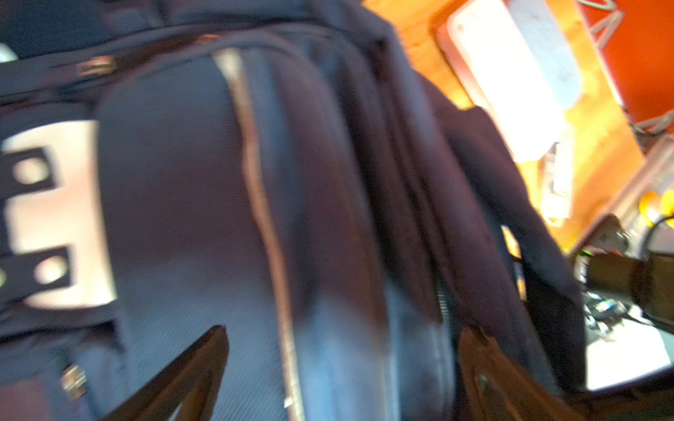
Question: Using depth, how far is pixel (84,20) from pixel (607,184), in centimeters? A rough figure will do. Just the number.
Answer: 67

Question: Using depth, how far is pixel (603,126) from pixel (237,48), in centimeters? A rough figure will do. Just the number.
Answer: 57

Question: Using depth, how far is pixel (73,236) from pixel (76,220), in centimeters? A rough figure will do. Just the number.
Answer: 1

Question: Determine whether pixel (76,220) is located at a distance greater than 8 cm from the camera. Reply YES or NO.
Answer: YES

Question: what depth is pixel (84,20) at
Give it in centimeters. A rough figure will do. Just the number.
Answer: 15

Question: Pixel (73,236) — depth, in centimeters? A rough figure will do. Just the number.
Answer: 14

